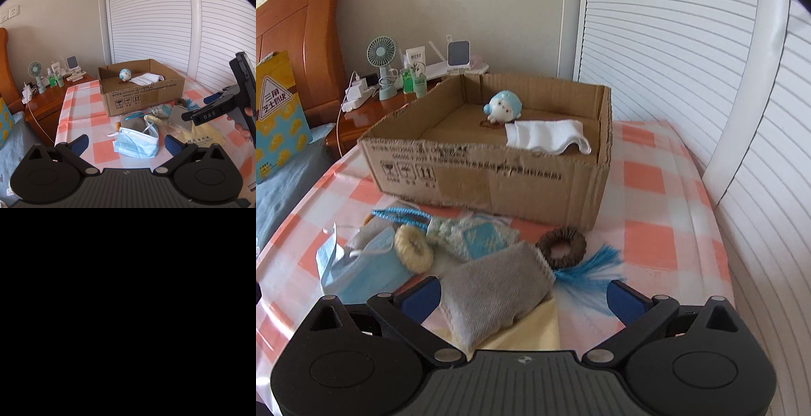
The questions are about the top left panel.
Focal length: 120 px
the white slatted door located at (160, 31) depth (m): 0.56
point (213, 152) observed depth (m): 0.07
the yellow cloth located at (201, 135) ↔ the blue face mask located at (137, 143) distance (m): 0.16
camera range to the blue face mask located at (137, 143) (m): 0.23
